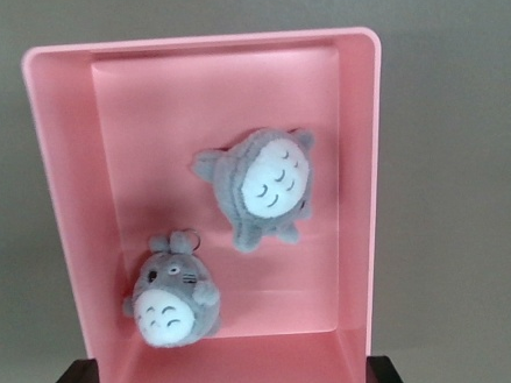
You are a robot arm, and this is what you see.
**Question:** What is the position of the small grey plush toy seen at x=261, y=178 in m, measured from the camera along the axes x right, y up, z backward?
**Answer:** (-0.001, 0.017, -0.356)

